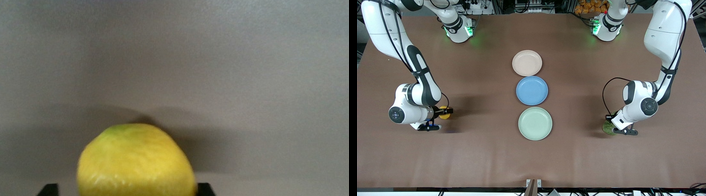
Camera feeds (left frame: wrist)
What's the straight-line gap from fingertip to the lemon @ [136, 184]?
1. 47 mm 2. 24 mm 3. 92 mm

1.

